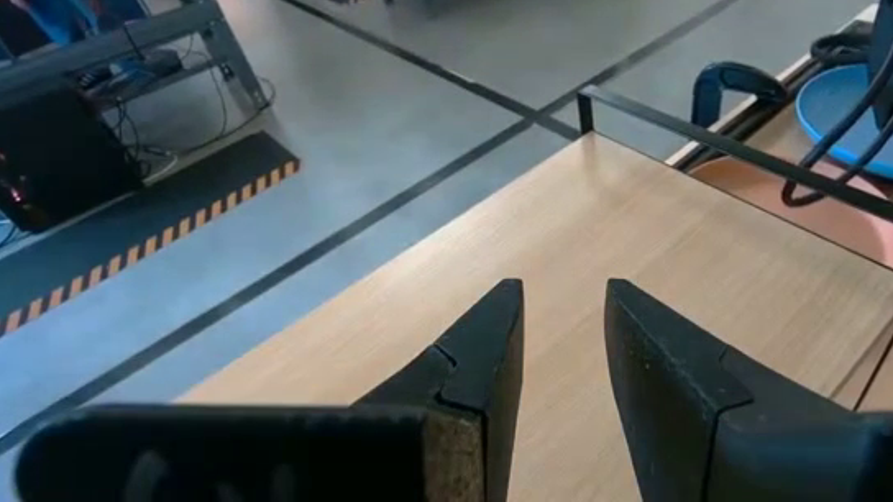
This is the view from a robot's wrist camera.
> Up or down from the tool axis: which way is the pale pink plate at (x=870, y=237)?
The gripper should go down.
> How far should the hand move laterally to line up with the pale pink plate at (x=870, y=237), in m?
I'd say 0.278m right.
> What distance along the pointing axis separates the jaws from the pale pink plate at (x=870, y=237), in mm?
308mm forward.
